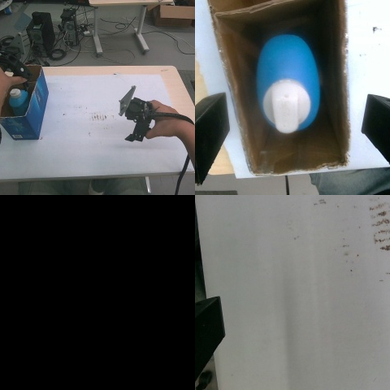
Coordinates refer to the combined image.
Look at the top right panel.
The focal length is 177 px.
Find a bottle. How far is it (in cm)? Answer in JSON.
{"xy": [288, 76], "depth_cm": 12.8}
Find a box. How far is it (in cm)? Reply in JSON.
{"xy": [339, 81], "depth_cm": 15.2}
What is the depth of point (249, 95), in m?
0.183
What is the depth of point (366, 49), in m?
0.281
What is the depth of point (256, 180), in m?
1.126
